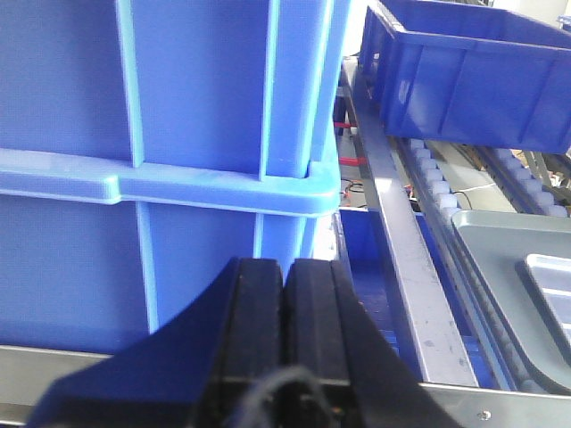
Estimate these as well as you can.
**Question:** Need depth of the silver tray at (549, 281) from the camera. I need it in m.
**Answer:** 0.421

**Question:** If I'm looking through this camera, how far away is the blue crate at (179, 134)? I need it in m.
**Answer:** 0.237

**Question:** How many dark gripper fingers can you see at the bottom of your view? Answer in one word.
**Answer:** Two

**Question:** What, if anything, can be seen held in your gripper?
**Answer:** Nothing can be seen held in my gripper.

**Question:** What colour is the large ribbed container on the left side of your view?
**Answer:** It is blue.

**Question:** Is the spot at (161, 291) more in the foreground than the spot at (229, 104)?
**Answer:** No.

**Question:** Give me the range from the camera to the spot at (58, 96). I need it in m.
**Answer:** 0.229

